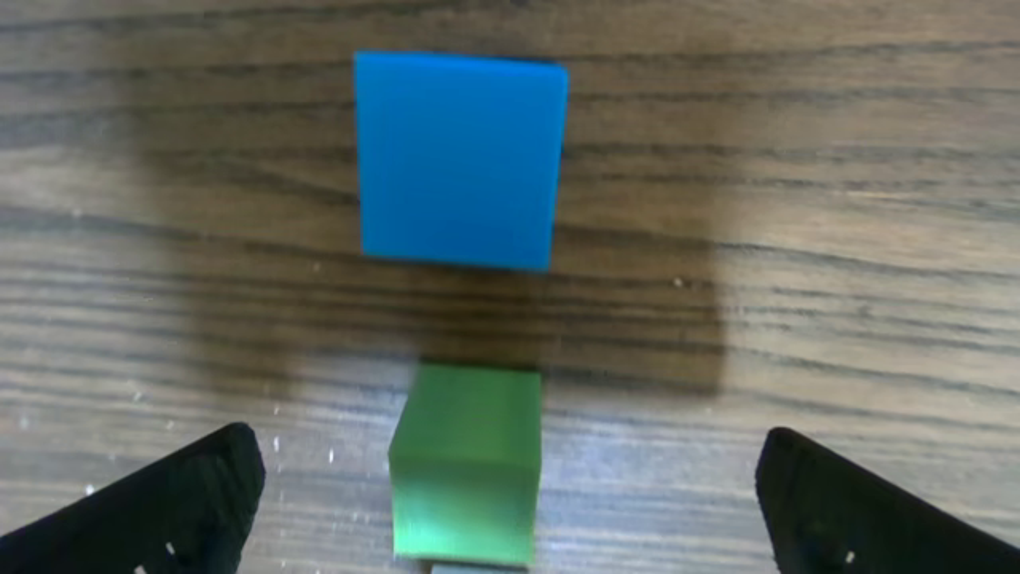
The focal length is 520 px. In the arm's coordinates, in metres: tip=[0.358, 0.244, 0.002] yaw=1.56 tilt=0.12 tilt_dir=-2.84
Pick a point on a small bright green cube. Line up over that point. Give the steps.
Small bright green cube: pixel (467, 467)
Where the gripper would land: (509, 452)
Error right in the picture ≈ -0.007 m
Error up in the picture ≈ 0.004 m
Picture right, in the arm's axes = (cos(yaw), sin(yaw)) = (cos(1.56), sin(1.56)) = (0.011, 1.000)
Picture up, in the arm's axes = (-sin(yaw), cos(yaw)) = (-1.000, 0.011)
Move = error right * picture right + error up * picture up = -0.007 * (0.011, 1.000) + 0.004 * (-1.000, 0.011) = (-0.004, -0.007) m
New position = tip + move = (0.358, 0.244) + (-0.004, -0.007) = (0.354, 0.237) m
Distance to move = sqrt((-0.004)^2 + (-0.007)^2) = 0.008 m
Lined up to begin with (within 0.02 m)? 0.008 < 0.02, so yes
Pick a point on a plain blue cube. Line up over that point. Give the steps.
Plain blue cube: pixel (462, 160)
Where the gripper would land: (509, 452)
Error right in the picture ≈ -0.007 m
Error up in the picture ≈ 0.056 m
Picture right, in the arm's axes = (cos(yaw), sin(yaw)) = (cos(1.56), sin(1.56)) = (0.011, 1.000)
Picture up, in the arm's axes = (-sin(yaw), cos(yaw)) = (-1.000, 0.011)
Move = error right * picture right + error up * picture up = -0.007 * (0.011, 1.000) + 0.056 * (-1.000, 0.011) = (-0.056, -0.006) m
New position = tip + move = (0.358, 0.244) + (-0.056, -0.006) = (0.302, 0.238) m
Distance to move = sqrt((-0.056)^2 + (-0.006)^2) = 0.056 m
Lined up to begin with (within 0.02 m)? 0.056 >= 0.02, so no
